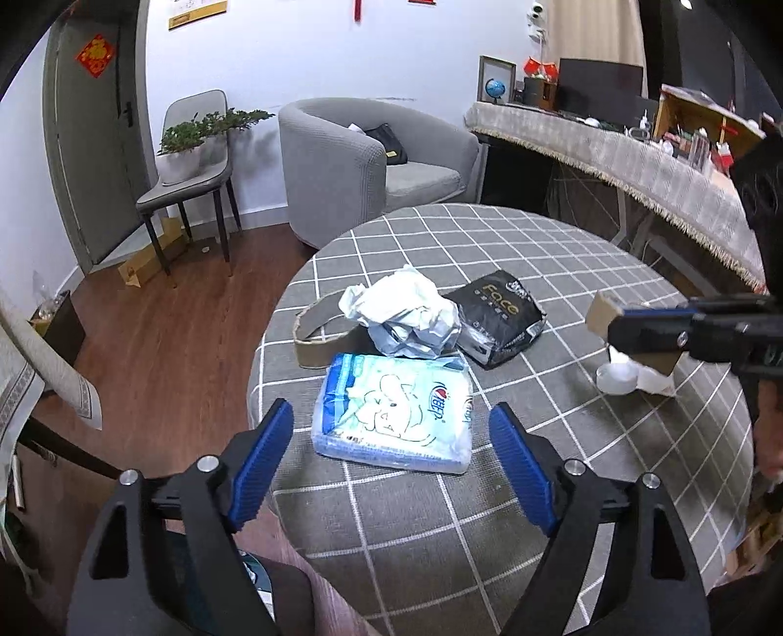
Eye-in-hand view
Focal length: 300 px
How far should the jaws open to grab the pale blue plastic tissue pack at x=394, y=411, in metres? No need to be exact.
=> 0.07 m
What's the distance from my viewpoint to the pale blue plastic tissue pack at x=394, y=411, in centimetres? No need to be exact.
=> 13 cm
